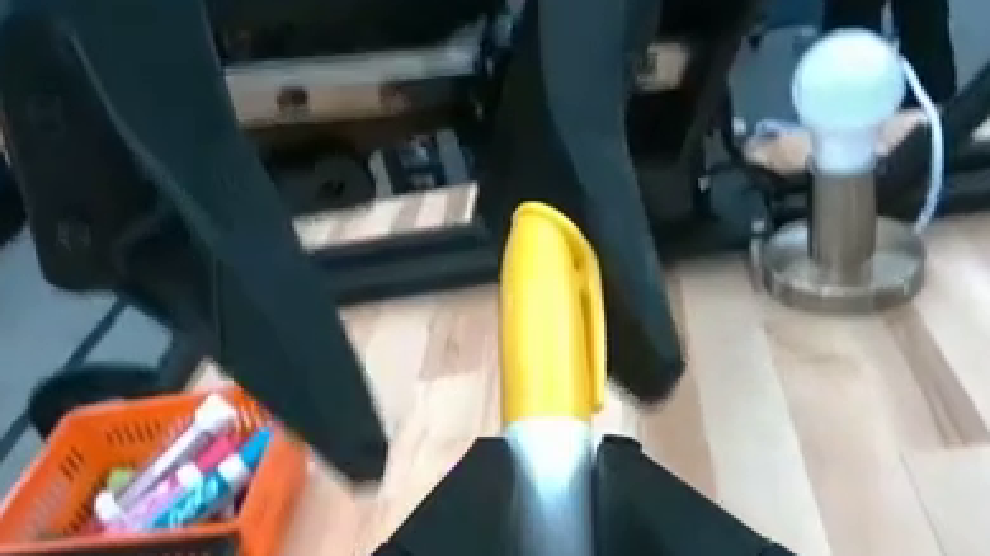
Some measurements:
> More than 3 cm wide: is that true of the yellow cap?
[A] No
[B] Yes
[A] No
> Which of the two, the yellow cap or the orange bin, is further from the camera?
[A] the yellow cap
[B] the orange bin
[B] the orange bin
